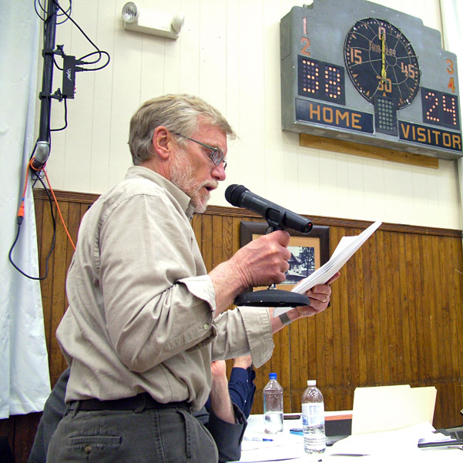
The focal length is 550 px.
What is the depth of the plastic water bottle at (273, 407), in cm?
319.1
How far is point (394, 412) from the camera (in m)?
1.839
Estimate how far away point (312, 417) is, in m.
1.894
